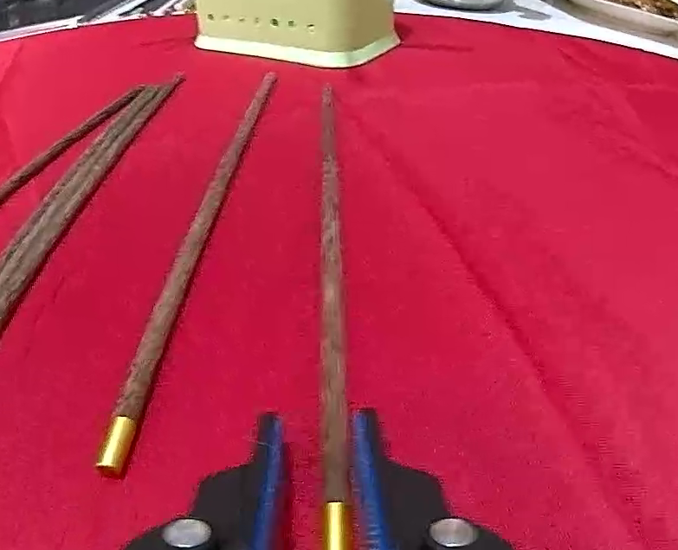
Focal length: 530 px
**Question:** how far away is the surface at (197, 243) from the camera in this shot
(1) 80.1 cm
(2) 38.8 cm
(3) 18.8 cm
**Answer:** (3) 18.8 cm

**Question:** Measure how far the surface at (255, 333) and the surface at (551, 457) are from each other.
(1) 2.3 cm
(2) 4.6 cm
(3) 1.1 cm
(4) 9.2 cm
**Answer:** (4) 9.2 cm

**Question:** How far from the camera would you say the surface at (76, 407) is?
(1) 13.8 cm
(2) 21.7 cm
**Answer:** (1) 13.8 cm

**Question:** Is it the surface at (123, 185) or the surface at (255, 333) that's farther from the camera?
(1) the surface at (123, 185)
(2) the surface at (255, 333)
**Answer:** (1) the surface at (123, 185)

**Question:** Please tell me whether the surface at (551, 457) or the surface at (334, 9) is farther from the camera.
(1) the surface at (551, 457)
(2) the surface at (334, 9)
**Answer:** (2) the surface at (334, 9)

